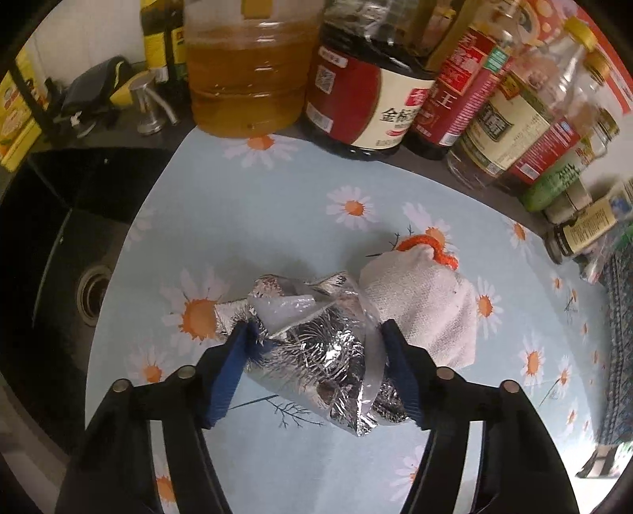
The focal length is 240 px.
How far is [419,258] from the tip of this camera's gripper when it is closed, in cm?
7.0

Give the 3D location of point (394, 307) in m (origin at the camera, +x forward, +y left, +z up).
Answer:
(0.125, -0.041, -0.023)

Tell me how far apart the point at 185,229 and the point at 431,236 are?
0.192m

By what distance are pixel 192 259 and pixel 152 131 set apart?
0.164 meters

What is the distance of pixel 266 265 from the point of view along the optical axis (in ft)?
0.514

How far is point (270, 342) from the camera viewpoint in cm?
9.4

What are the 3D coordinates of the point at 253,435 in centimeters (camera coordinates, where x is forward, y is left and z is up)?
(11.7, 3.8, -10.3)

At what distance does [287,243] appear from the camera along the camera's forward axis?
0.540 ft

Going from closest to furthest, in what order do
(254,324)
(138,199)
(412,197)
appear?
(254,324), (412,197), (138,199)

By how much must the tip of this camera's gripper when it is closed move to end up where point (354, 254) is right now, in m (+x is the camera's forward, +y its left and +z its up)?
(0.040, -0.026, 0.042)

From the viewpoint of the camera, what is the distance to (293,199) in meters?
0.178

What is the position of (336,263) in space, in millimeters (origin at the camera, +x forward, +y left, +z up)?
(166, -13, 1)

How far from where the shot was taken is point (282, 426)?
122mm

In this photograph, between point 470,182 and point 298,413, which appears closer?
point 298,413

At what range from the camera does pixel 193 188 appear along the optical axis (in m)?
0.166

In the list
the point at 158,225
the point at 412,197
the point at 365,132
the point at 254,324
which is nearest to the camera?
the point at 254,324

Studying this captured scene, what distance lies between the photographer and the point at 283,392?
0.330ft

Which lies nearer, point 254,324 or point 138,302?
point 254,324

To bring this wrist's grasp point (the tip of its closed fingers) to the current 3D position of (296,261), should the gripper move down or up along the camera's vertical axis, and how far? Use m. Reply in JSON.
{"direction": "up", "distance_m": 0.037}

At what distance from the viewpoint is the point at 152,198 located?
15.6 cm

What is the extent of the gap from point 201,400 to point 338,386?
54 millimetres

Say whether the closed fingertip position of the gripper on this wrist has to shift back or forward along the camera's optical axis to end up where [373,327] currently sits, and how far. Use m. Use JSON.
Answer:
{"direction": "back", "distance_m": 0.027}

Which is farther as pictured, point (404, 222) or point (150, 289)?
point (404, 222)

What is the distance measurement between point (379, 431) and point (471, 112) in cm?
26.9

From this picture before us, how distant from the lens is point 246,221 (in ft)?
0.541

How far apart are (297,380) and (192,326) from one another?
81 mm

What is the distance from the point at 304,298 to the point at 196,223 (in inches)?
4.27
